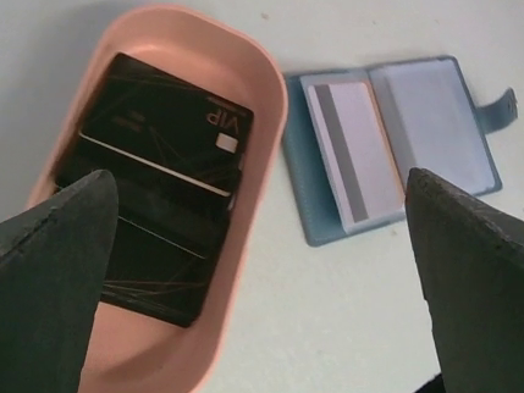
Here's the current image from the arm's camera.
Is the horizontal gap from the pink tray @ 150,358 to the right edge bigger than half the image width?
A) yes
B) no
A
After flipping this image so top swaps with bottom, is the pink tray @ 150,358 on the left or right?
A) right
B) left
B
